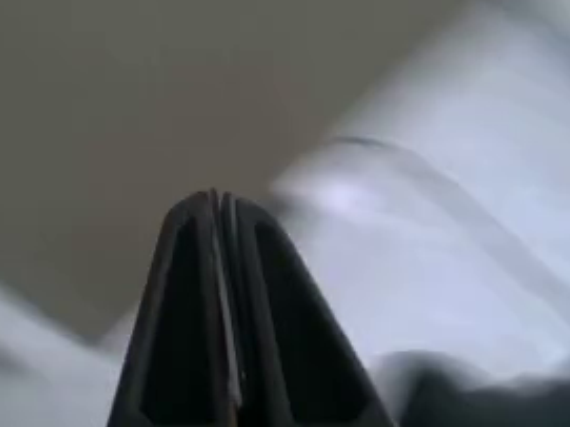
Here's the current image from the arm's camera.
Checking point x=278, y=49 against point x=221, y=167, the one with less depth is point x=278, y=49.
Looking through the camera, point x=38, y=217 is about 58.6 cm away.
The camera's distance to point x=83, y=352 comes out to 89.3 cm.
Point x=255, y=59 sits 44.0 cm from the camera.
The estimated depth of point x=156, y=22 from the camera is 43.2 cm.
Measured from the camera, point x=19, y=179 is 55.9 cm away.
